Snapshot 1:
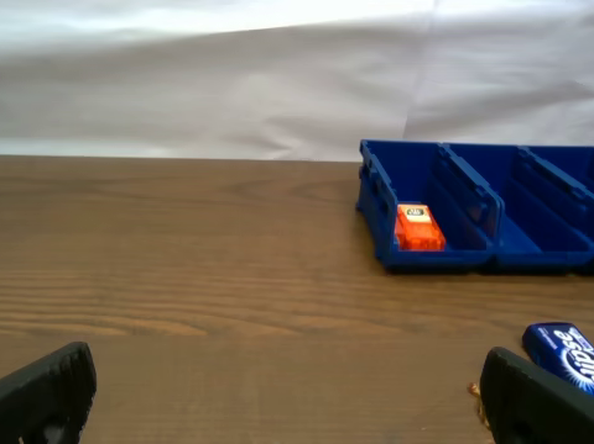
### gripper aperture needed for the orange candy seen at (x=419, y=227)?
Around 4.5 cm

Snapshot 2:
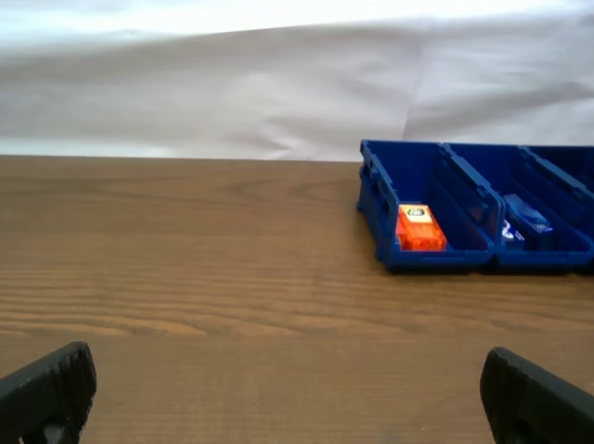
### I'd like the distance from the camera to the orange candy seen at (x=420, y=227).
Around 40.1 cm

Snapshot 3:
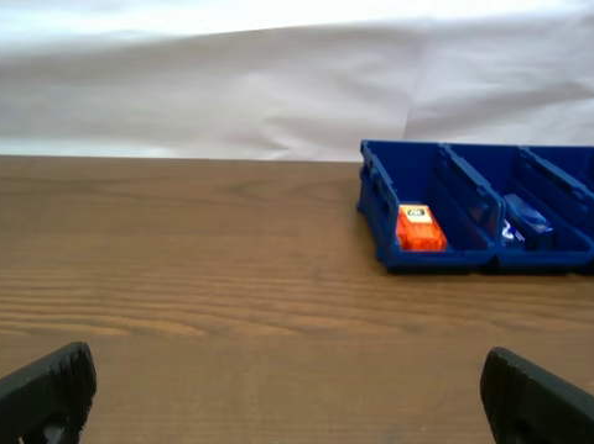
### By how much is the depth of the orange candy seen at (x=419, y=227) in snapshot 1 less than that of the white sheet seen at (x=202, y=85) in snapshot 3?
16.4 cm

